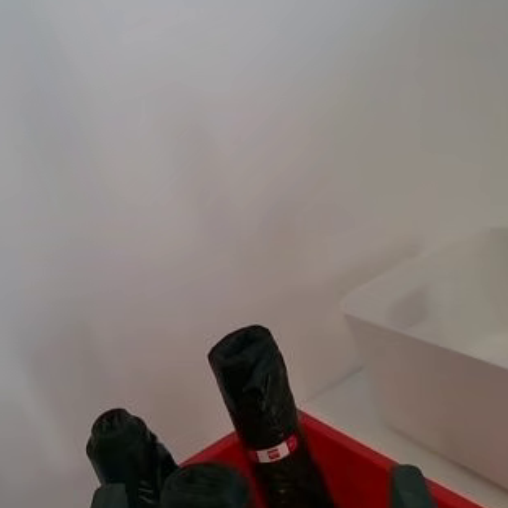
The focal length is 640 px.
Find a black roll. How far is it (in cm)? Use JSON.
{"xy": [246, 360], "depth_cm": 39.5}
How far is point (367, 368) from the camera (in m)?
0.532
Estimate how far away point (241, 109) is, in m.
0.550
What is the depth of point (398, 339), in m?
0.467
